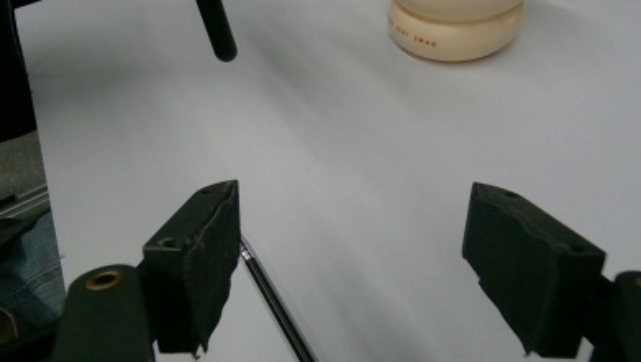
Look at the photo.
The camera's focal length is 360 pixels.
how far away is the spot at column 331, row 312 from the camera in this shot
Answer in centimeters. 17.3
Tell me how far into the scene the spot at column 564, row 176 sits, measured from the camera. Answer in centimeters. 20.1
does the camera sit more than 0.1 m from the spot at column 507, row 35 yes
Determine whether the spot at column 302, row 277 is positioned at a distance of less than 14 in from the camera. yes
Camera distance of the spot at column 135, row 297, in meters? 0.061
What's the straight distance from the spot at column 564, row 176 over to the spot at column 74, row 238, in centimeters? 29.3
